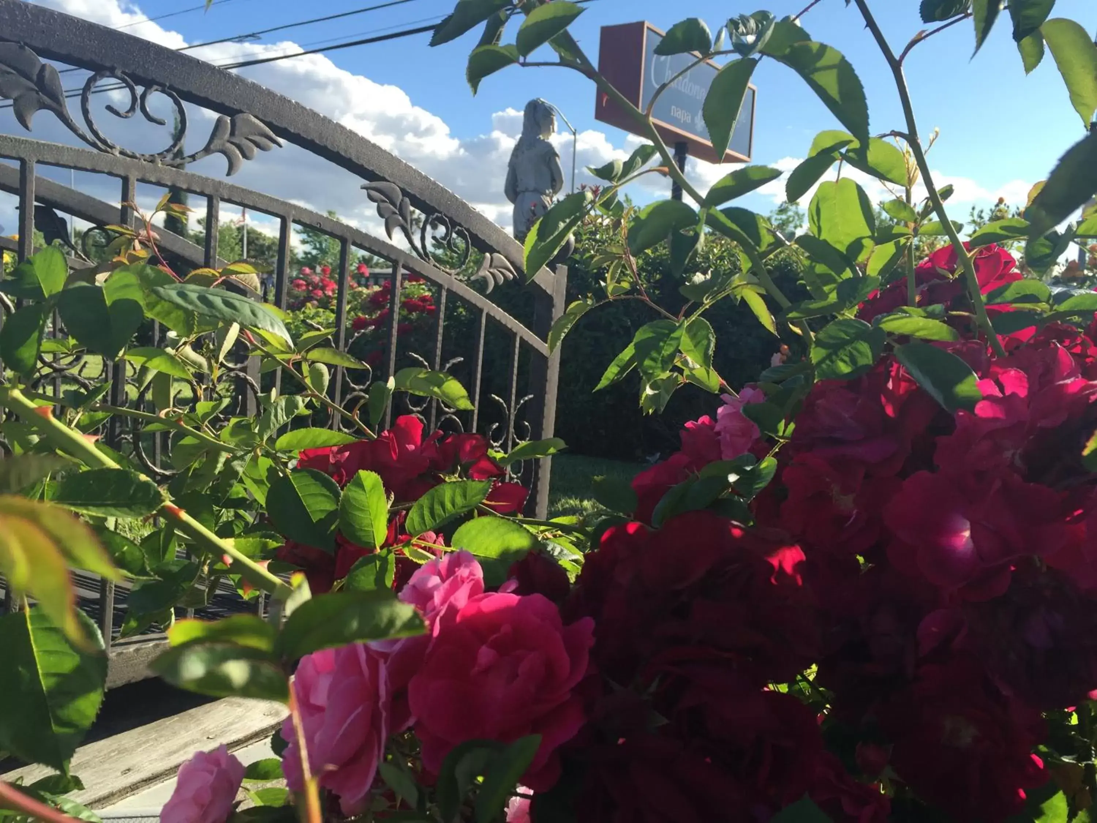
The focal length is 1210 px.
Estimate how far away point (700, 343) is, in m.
0.718
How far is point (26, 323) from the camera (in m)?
0.586
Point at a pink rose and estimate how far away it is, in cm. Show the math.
Location: (502, 679)
Edges: (417, 734), (592, 622)
Size in the image = √((592 − 417)² + (734 − 622)²) = 208 px
Actual size ≈ 8.8 cm
Distance = focal length × actual size / size in the image = 1210 × 8.8 / 208 = 51.2 cm
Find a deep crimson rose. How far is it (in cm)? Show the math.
Location: (698, 599)
Edges: (577, 590), (812, 610)
Size in the image = √((812 − 577)² + (610 − 590)²) = 236 px
Actual size ≈ 10.4 cm
Distance = focal length × actual size / size in the image = 1210 × 10.4 / 236 = 53.3 cm
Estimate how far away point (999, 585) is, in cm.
53.3
